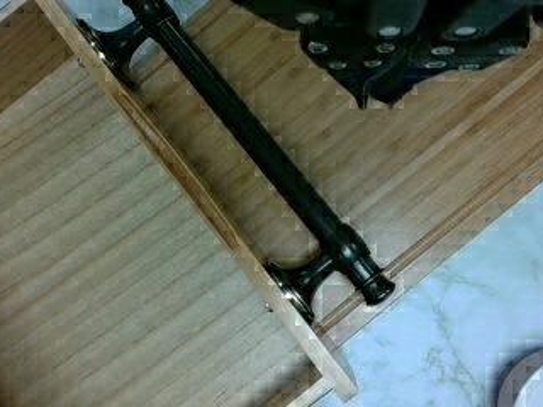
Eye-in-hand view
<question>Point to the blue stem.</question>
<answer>I don't see any blue stem in this image.</answer>
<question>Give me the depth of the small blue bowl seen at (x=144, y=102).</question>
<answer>No small blue bowl in view, so I can't say.</answer>
